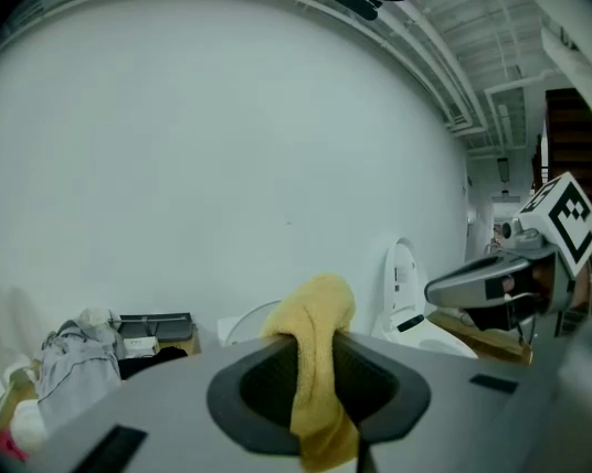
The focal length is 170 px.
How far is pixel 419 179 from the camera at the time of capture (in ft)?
3.538

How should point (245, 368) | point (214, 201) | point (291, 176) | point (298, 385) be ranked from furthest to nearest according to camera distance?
point (291, 176) > point (214, 201) > point (298, 385) > point (245, 368)

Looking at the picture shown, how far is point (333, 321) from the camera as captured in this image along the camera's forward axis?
9.9cm

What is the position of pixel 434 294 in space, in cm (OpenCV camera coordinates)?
(14.2, 5.9, 13.1)

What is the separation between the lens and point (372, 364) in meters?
0.058

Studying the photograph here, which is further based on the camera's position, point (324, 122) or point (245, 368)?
point (324, 122)

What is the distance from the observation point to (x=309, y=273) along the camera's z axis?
28.31 inches

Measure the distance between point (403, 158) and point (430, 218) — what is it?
0.596 meters

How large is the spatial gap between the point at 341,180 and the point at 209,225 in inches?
24.13

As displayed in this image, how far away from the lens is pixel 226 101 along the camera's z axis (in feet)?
1.782

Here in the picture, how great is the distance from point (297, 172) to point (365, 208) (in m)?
0.412

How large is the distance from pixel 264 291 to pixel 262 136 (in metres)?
0.620

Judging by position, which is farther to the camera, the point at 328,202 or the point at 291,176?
the point at 328,202

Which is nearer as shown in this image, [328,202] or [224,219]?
[224,219]

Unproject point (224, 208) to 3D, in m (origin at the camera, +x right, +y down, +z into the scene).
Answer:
(-0.254, -0.100, 0.576)

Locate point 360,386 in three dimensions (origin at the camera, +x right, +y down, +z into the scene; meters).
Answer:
(0.032, 0.078, 0.063)

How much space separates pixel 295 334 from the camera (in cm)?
9.4

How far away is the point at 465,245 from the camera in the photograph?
1.793 m

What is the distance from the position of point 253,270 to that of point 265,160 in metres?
0.431

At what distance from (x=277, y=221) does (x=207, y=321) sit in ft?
1.563

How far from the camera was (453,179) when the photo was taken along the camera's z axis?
1.467m

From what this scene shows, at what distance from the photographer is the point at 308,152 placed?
69.6 cm

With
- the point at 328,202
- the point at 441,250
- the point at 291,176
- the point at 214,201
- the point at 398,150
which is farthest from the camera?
the point at 441,250
